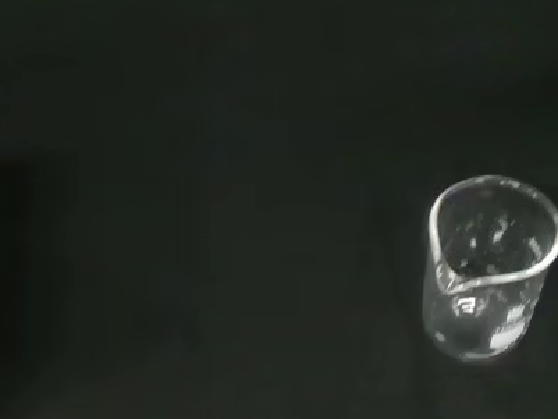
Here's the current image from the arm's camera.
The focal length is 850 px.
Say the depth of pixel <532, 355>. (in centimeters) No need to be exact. 41
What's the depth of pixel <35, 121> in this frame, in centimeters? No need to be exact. 52
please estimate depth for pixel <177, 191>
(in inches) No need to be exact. 19
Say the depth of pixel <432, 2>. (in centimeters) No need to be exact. 56
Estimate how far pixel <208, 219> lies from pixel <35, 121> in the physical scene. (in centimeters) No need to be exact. 13
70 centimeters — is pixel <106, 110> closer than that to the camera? yes
